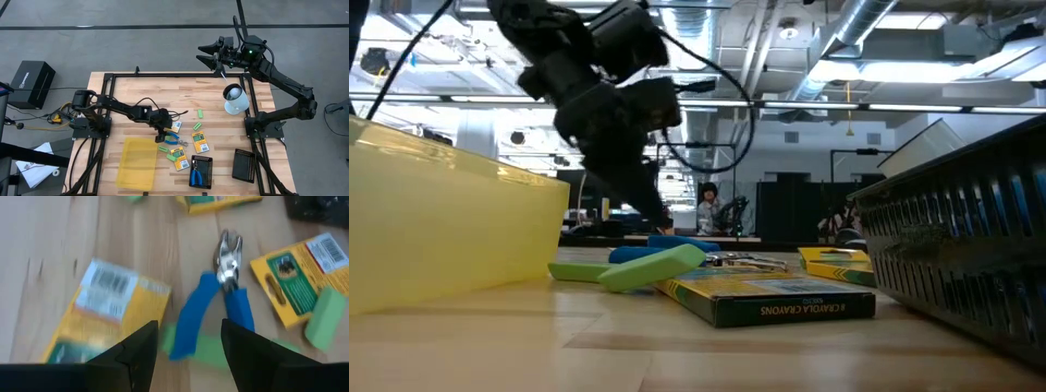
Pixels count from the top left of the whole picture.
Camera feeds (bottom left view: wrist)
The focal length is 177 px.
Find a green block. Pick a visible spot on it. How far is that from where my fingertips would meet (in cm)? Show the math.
Where the fingertips would meet: pixel (191, 326), depth ≈ 11.0 cm
Green block: pixel (322, 324), depth ≈ 16.5 cm
Forward = object depth − fingertip depth = 16.5 − 11.0 = 5.5 cm
Right of the fingertips ≈ 12.9 cm
Down from the fingertips ≈ 0.8 cm
Straight-line distance = √(forward² + right² + down²) = √(5.5² + 12.9² + 0.8²) = 14.0 cm
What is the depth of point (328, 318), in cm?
16.7
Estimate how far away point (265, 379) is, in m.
0.063
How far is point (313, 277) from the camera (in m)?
0.181
